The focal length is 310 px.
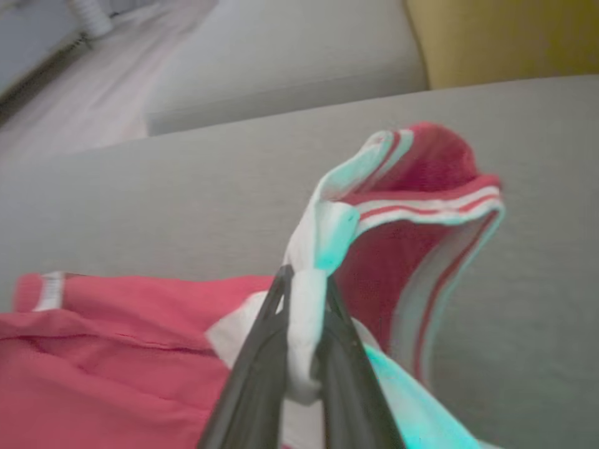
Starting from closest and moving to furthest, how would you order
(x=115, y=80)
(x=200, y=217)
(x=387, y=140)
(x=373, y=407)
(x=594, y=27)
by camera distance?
(x=373, y=407)
(x=387, y=140)
(x=200, y=217)
(x=594, y=27)
(x=115, y=80)

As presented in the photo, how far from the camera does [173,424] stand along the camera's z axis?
0.579ft

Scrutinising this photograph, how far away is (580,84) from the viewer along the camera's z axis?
13.31 inches

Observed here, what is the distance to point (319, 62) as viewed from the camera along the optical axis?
56.0 cm

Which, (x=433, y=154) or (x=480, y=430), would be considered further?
(x=480, y=430)

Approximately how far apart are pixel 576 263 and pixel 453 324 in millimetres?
94

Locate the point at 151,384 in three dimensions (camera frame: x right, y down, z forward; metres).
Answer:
(-0.101, 0.109, 0.199)

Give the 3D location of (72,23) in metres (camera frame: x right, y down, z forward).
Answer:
(-1.833, -1.628, 2.523)

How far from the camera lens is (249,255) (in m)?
0.257

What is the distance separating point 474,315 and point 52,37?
326.0 centimetres

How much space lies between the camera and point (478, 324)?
0.186m

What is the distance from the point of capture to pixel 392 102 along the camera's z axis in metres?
0.379

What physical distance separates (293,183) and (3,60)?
2748mm

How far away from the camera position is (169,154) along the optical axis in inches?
16.27

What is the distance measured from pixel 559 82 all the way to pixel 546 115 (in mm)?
89

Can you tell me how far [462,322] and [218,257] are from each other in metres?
0.191

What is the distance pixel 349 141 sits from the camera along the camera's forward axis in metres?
0.334

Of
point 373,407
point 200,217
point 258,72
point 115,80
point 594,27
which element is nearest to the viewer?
point 373,407

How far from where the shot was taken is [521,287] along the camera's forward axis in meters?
0.194

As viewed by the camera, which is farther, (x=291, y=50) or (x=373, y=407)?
(x=291, y=50)

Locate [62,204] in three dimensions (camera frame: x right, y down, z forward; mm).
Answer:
(-307, -26, 395)

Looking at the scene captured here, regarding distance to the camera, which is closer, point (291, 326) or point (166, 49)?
point (291, 326)

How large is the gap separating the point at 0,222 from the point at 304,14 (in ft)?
2.215
